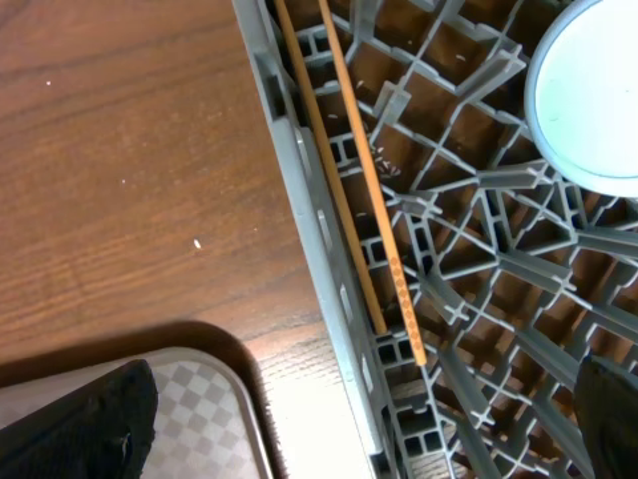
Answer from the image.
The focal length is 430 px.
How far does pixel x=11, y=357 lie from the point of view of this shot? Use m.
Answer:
0.317 m
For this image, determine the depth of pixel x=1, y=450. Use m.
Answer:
0.062 m
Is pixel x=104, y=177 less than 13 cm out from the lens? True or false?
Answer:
False
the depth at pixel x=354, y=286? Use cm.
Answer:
24.9 cm
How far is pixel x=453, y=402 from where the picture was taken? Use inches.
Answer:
11.3 in
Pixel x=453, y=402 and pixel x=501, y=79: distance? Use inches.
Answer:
8.2 in
